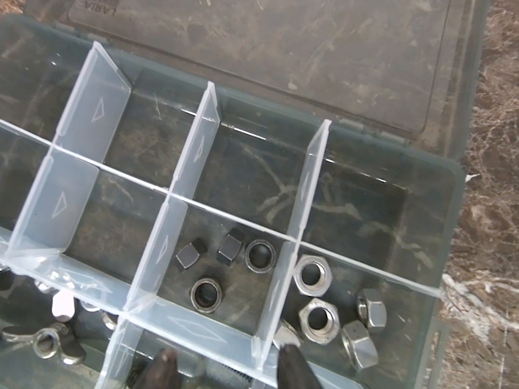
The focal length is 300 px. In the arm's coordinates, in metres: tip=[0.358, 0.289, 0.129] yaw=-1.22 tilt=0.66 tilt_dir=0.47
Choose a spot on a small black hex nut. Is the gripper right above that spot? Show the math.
Small black hex nut: pixel (193, 250)
Where the gripper would land: (240, 303)
Error right in the picture ≈ -0.028 m
Error up in the picture ≈ 0.033 m
Picture right, in the arm's axes = (cos(yaw), sin(yaw)) = (cos(-1.22), sin(-1.22)) = (0.344, -0.939)
Picture up, in the arm's axes = (-sin(yaw), cos(yaw)) = (0.939, 0.344)
Move = error right · picture right + error up · picture up = -0.028 · (0.344, -0.939) + 0.033 · (0.939, 0.344) = (0.021, 0.038) m
New position = tip + move = (0.358, 0.289) + (0.021, 0.038) = (0.379, 0.327) m
Distance to move = √(0.021² + 0.038²) = 0.043 m
Lined up (within 0.02 m)? 0.043 ≥ 0.02, so no
